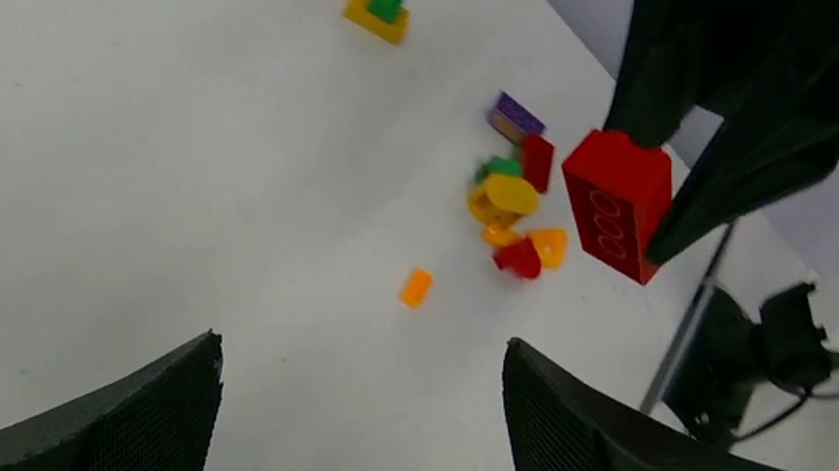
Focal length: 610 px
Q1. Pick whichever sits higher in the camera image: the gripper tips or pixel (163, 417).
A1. the gripper tips

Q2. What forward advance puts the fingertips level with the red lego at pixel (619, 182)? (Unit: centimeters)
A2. 7.2 centimeters

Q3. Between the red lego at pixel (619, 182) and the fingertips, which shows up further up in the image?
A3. the red lego at pixel (619, 182)

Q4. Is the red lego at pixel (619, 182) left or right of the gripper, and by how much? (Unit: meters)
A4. 0.083 meters to the right

